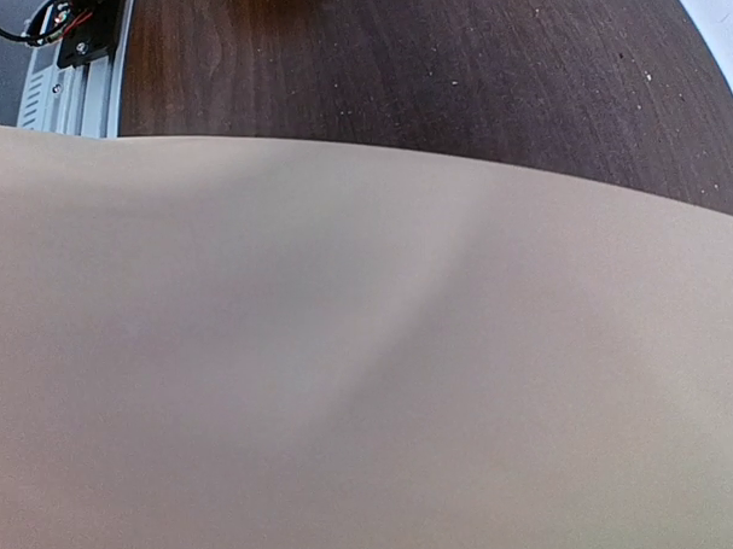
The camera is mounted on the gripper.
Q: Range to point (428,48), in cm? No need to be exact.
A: 32 centimeters.
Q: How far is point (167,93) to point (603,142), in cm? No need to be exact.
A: 38 centimeters.
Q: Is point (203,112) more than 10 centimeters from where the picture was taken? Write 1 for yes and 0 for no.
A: 1
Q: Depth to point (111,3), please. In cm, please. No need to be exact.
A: 30 centimeters.
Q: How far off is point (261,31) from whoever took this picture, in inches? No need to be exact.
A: 12 inches.
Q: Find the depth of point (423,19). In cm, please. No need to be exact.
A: 32 centimeters.
